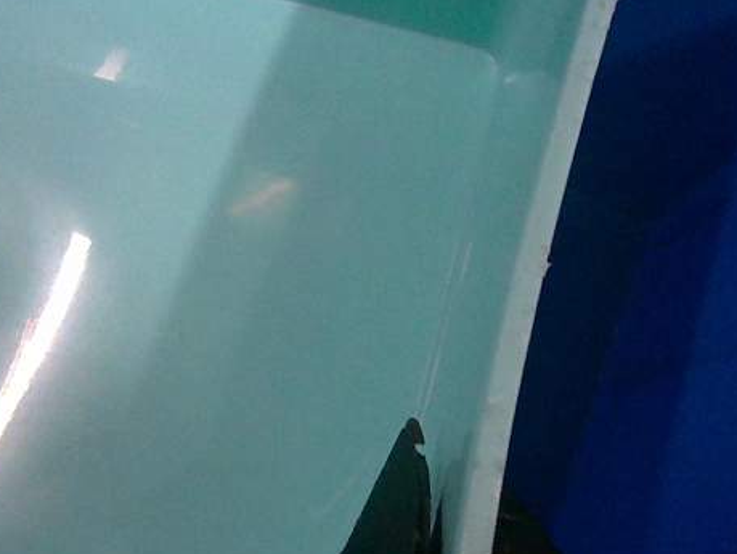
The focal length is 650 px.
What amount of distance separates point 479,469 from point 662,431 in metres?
0.153

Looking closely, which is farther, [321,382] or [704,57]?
[704,57]

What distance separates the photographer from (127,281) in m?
0.176

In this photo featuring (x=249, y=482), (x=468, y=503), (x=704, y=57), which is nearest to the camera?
(x=468, y=503)

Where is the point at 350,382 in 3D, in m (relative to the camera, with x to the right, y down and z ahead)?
(-0.005, 0.028, 0.169)

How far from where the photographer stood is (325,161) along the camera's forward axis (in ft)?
0.614

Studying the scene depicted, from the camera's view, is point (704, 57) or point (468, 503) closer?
point (468, 503)

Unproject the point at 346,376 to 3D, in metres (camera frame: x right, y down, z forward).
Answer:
(-0.006, 0.027, 0.170)

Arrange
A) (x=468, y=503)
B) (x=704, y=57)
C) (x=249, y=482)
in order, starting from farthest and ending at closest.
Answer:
(x=704, y=57), (x=249, y=482), (x=468, y=503)

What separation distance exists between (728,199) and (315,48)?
151 millimetres

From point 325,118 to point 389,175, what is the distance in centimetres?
2.6

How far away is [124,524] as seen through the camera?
0.523 feet

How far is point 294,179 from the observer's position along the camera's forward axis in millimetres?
185

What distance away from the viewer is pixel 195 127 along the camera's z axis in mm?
188

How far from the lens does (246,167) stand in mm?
185

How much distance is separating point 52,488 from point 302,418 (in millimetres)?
67

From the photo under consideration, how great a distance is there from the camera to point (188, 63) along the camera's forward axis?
192 millimetres

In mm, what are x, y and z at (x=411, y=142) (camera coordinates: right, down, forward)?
(13, -39, 188)

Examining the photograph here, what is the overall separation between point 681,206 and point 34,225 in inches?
9.14

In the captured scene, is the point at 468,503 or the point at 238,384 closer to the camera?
the point at 468,503

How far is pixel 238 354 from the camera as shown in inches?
6.75

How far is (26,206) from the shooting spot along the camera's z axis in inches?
7.20
